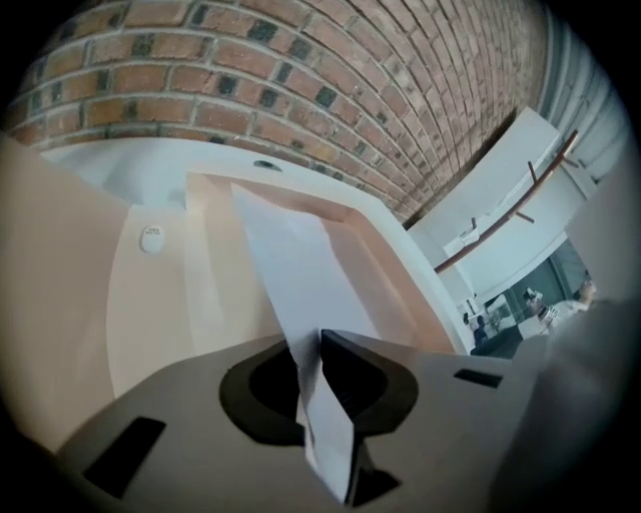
(1) If I'm looking through this camera, how far away is the folder seen at (199, 301) (mm)?
Solution: 89 mm
(2) If I'm looking through this camera, how far away is pixel (200, 206) (mm)?
Solution: 130 mm
(3) If I'm looking through this camera, how far away is pixel (444, 245) (mm)?
Solution: 783 mm
(4) If I'm looking through this camera, how far away is pixel (447, 172) (mm)?
Solution: 660 mm
(5) If I'm looking through this camera, how far away is pixel (362, 160) (mm)?
Solution: 431 mm
(6) If I'm looking through this camera, how far away is pixel (288, 123) (mm)?
Solution: 267 mm
(7) Estimate the camera's range to pixel (348, 310). Report lengths in mm.
Solution: 152 mm
(8) I need to know: is pixel (450, 301) over 800 mm from the camera? True or false?
Solution: False
